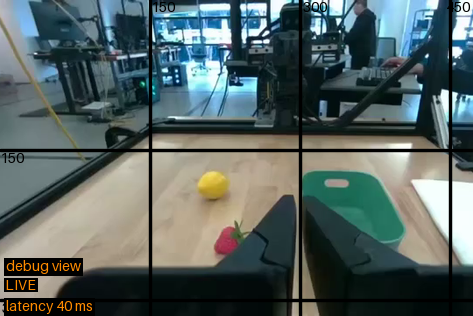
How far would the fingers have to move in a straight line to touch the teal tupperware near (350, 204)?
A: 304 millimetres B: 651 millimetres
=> A: 304 millimetres
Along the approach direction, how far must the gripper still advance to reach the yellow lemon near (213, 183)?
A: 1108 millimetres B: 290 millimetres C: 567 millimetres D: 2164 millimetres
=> B: 290 millimetres
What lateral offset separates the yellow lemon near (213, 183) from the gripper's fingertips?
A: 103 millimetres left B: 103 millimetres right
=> A: 103 millimetres left
